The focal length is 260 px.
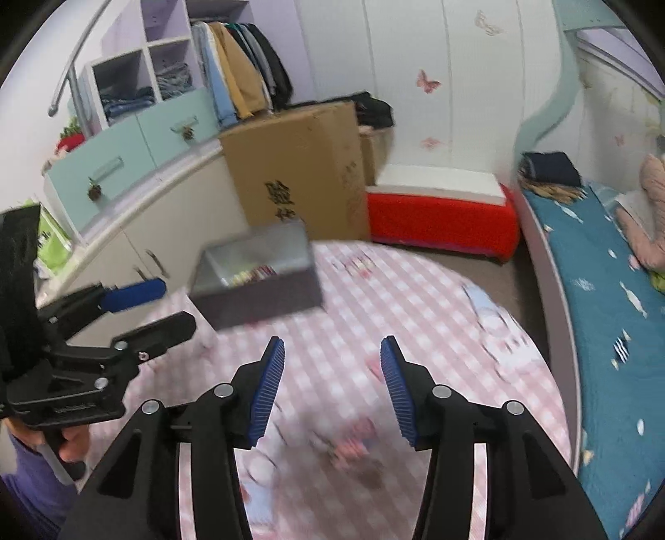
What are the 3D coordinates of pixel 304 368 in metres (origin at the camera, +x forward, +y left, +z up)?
(0.241, 0.028, -0.089)

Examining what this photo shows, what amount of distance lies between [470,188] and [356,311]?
1103 millimetres

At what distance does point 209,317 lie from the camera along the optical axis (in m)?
0.269

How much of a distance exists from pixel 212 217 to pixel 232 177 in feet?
0.599

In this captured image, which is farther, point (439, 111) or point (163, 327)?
point (439, 111)

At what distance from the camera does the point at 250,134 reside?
2.472ft

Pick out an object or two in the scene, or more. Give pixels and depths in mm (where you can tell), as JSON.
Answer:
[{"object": "red-and-white bench", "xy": [441, 216], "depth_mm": 1119}, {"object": "bed", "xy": [615, 299]}]

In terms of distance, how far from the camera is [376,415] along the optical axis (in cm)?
19.6

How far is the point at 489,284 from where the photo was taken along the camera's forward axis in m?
1.111

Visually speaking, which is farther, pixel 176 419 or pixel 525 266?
pixel 525 266

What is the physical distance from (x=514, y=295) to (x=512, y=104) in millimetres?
988

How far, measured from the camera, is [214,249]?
31.4 cm

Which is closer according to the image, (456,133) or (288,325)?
(288,325)

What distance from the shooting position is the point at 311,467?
0.170 m

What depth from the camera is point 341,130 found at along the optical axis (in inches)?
31.01

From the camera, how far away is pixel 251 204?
1011 mm

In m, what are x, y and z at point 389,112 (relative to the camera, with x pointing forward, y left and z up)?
(1.054, -0.273, 0.817)

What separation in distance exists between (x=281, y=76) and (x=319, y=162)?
75.2cm
